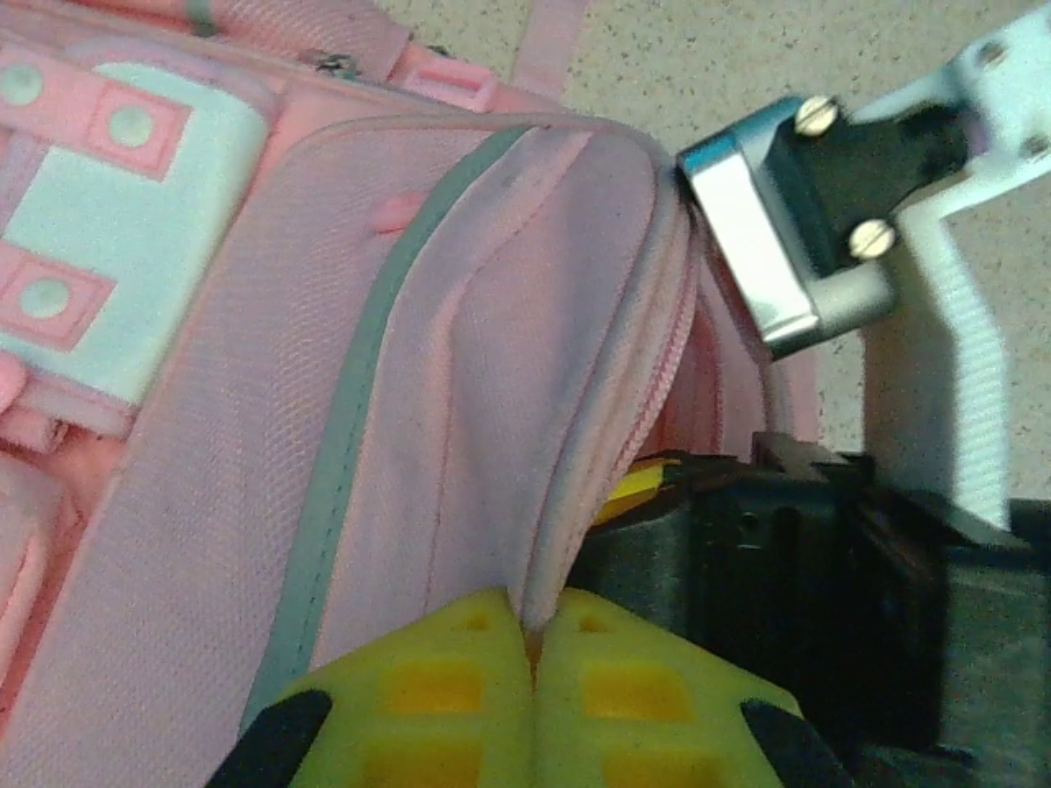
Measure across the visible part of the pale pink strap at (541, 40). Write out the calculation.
Physical size ≈ 2.7 cm
Endpoints: (524, 35), (574, 51)
Size in the image = √((574 − 524)² + (51 − 35)²) = 52 px
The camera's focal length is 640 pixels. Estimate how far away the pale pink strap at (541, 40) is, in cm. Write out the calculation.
Distance from the camera = focal length × physical size ÷ size in the image = 640 × 2.7 ÷ 52 = 33.2 cm
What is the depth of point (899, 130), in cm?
9.5
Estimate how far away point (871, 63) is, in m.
0.36
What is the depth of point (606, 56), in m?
0.34
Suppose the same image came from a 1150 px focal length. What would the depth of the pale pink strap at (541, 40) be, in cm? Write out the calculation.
Distance from the camera = focal length × physical size ÷ size in the image = 1150 × 2.7 ÷ 52 = 59.7 cm
